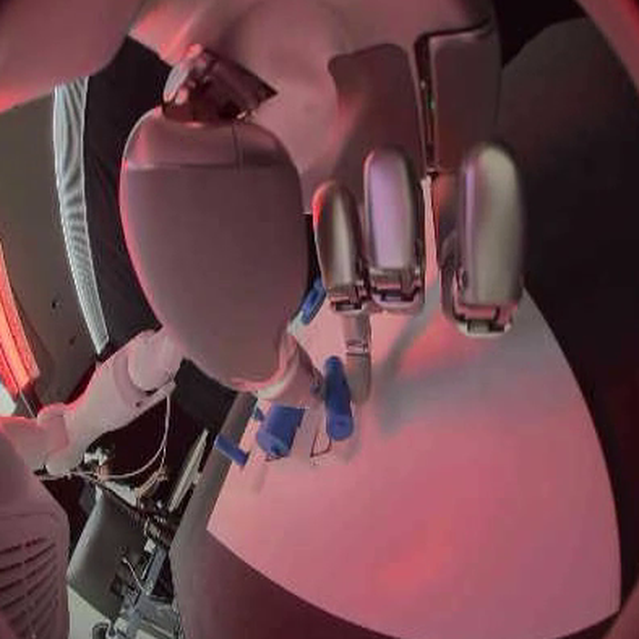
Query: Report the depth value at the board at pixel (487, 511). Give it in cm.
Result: 5 cm
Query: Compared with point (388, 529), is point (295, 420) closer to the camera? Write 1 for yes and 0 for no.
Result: 0
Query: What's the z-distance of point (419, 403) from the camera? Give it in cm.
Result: 10 cm
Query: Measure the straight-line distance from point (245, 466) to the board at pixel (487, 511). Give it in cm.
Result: 25 cm
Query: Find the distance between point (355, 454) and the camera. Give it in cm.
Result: 11 cm
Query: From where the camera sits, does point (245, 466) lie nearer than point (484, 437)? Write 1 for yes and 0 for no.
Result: 0
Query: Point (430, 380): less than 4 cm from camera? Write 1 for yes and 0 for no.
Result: 0
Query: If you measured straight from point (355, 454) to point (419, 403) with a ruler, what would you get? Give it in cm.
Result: 4 cm
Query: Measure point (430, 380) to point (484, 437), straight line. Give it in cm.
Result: 4 cm
